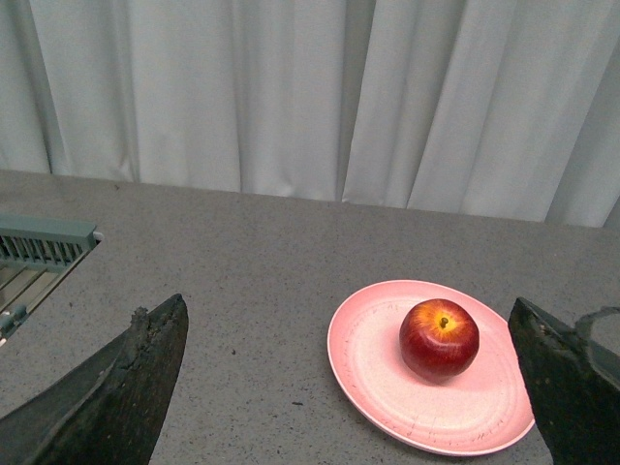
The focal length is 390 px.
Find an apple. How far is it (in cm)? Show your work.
Location: (438, 337)
Opposite edges: (410, 368), (466, 311)
Apparent size = sqrt((466 - 410)^2 + (368 - 311)^2) = 80 px
True size: about 8.4 cm
Distance from the camera = focal length * true size / apparent size = 390 * 8.4 / 80 = 41.0 cm
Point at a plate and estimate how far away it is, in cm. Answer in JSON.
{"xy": [387, 388], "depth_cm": 40.2}
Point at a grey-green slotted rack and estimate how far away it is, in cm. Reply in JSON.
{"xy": [39, 252], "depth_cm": 63.8}
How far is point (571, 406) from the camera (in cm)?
7.9
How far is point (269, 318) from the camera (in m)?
0.486
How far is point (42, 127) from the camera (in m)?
0.760
